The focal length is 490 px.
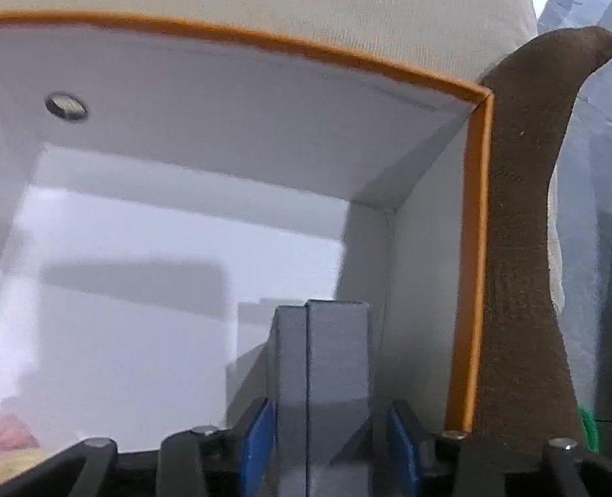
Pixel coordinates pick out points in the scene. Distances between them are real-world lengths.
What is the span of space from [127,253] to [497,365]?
19.7 cm

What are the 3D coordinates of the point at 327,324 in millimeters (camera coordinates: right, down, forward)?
(6, 22, 137)

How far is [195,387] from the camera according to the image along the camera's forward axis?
225 mm

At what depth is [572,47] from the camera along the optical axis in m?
0.243

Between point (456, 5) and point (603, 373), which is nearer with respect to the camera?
point (456, 5)

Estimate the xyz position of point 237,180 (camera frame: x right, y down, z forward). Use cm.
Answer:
(-3.7, -3.7, 25.7)

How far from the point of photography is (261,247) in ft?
0.815

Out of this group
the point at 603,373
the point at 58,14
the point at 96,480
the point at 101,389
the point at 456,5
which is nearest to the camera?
the point at 96,480

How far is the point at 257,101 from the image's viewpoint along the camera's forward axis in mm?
195

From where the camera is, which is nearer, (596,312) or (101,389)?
(101,389)

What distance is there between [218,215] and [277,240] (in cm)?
3.4

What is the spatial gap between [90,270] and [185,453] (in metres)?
0.184

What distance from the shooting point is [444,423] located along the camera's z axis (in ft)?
0.466

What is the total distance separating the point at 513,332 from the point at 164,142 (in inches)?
7.93

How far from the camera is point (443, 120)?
183 mm

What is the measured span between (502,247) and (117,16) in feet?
0.698

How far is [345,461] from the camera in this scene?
0.414 feet

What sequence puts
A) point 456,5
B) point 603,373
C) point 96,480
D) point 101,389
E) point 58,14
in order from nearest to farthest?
1. point 96,480
2. point 58,14
3. point 101,389
4. point 456,5
5. point 603,373

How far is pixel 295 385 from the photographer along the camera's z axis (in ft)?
0.434

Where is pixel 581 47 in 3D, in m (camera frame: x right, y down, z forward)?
(0.166, -0.128, 0.244)

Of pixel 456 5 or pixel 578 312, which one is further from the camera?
pixel 578 312

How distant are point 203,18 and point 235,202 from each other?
137 millimetres

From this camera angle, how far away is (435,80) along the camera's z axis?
163 mm
